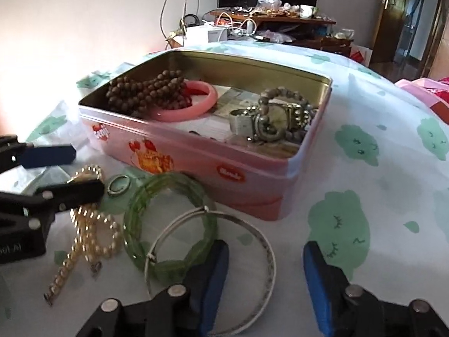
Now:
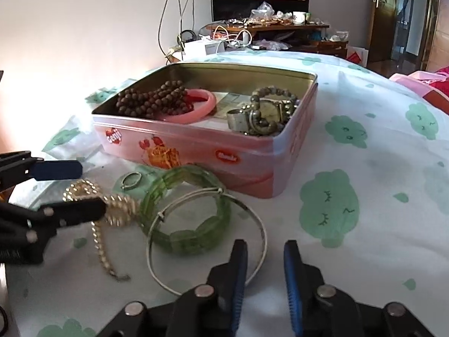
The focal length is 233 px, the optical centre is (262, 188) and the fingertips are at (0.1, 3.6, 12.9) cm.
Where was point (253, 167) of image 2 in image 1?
[260, 188]
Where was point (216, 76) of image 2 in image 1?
[218, 67]
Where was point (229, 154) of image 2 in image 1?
[232, 171]
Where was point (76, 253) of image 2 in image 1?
[56, 270]
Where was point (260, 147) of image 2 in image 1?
[271, 168]
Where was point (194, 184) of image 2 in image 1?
[178, 193]
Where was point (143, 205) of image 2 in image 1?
[127, 218]
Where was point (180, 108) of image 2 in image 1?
[177, 101]
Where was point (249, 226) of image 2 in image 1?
[253, 251]
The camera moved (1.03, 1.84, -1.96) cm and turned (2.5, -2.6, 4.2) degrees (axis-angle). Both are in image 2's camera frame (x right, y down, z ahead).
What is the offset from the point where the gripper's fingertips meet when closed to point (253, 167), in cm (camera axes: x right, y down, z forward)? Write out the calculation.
In image 1: (260, 188)
Lens distortion: small
With the camera's turn undone = (260, 188) rotated by (-2.5, 2.6, -4.2) degrees = (271, 198)
Disparity in y = 198 - 167 = 31 px
Pixels from centre = 198 - 188 = 10 px
Depth = (focal length * move down - pixels from centre * move ahead) / disparity = (233 * 1.84 - 10 * (-1.96)) / 31 = (428.72 - (-19.6)) / 31 = 448.32 / 31 = 14.5 cm
Right of the camera = (x - centre x) * depth / focal length = (253 - 262) * 14.5 / 233 = -0.6 cm
Down from the camera = (y - centre y) * depth / focal length = (167 - 188) * 14.5 / 233 = -1.3 cm
Offset = (right, down, depth) - fingertips = (-0.6, -1.3, 14.5) - (0.1, 3.6, 12.9) = (-0.7, -4.9, 1.6) cm
Between the fingers? no
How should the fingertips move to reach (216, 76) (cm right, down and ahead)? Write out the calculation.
In image 1: (218, 67)
Lens distortion: too large to triangulate
Depth by eye: about 26.7 cm
Right of the camera: about -5.9 cm
Down from the camera: about -14.2 cm
Offset = (right, down, depth) - fingertips = (-5.9, -14.2, 26.7) - (0.1, 3.6, 12.9) = (-6.0, -17.8, 13.8) cm
Between the fingers? no
